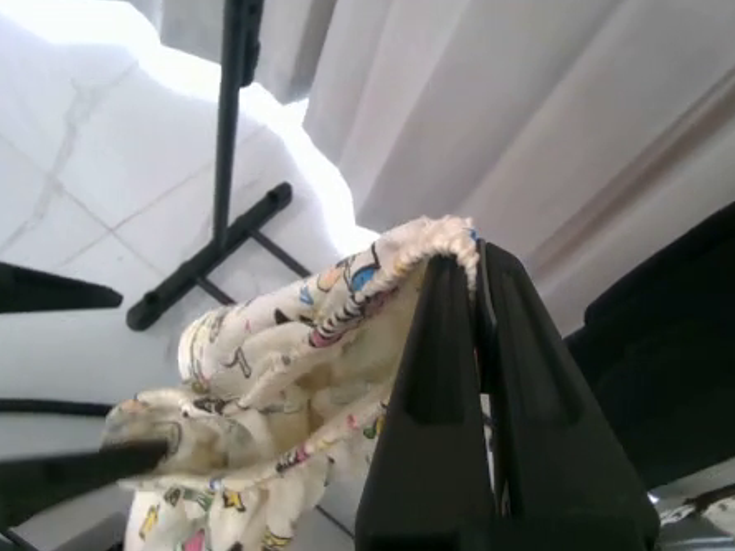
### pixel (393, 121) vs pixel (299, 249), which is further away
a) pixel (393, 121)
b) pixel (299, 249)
b

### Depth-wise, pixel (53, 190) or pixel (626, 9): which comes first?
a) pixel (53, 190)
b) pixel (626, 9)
b

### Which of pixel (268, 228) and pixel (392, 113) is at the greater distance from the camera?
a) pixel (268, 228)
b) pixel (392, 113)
a

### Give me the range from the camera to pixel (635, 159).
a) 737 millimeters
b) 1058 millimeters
a

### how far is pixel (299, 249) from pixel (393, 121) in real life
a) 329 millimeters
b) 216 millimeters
a

